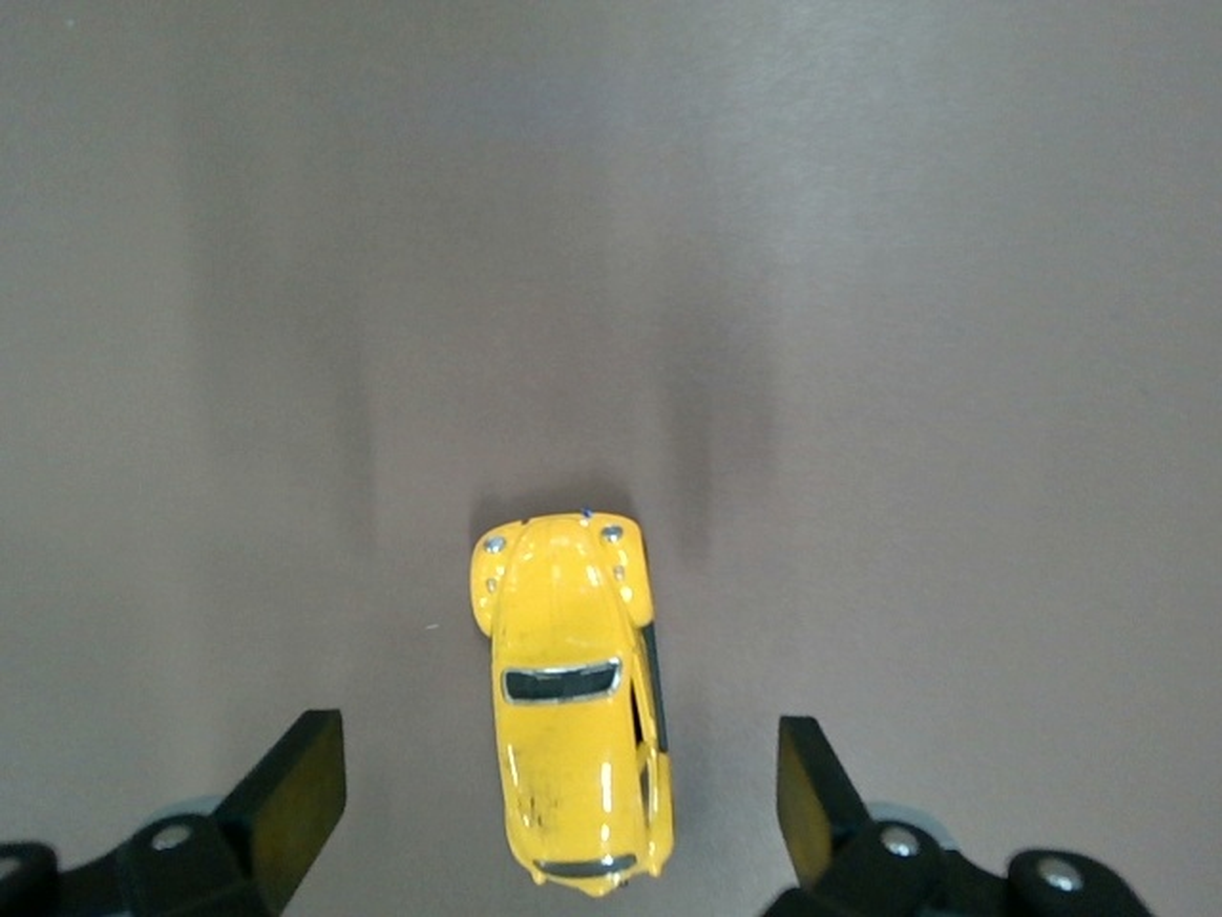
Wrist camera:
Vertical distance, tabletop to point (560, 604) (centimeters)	2.5
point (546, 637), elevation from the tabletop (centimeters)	2.7
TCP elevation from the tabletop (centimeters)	4.7
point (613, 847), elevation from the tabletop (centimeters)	3.3
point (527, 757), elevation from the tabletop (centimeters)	3.4
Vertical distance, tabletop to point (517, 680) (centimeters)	3.1
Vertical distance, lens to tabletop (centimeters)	20.5
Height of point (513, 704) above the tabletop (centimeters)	3.2
